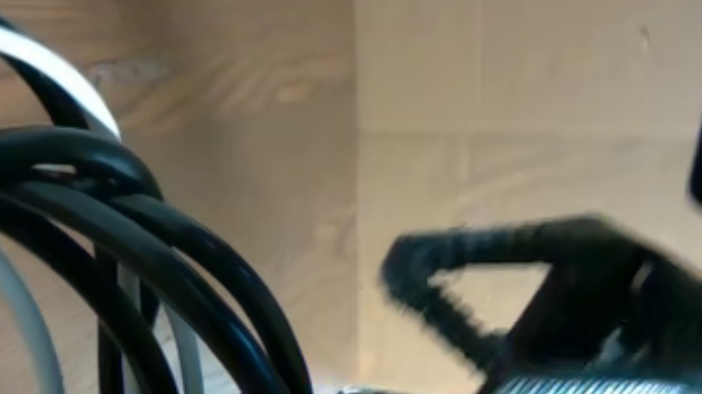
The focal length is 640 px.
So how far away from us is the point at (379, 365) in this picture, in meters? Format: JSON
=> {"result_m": 1.01}
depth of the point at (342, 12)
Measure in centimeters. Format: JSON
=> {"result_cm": 84}
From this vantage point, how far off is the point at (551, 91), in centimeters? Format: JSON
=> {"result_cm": 84}
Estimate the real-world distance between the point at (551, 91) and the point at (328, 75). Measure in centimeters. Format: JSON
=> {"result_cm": 29}
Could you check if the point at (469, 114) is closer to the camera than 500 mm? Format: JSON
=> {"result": false}
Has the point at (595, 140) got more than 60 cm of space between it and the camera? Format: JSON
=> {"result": true}
